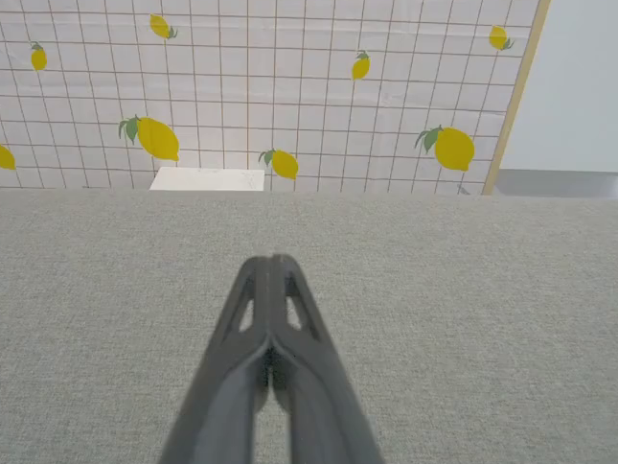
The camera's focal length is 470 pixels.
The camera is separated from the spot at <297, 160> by 963 millimetres.
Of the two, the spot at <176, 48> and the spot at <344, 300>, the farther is the spot at <176, 48>.
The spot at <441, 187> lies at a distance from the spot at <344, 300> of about 727 millimetres.
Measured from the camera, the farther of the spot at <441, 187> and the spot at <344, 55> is the spot at <441, 187>.
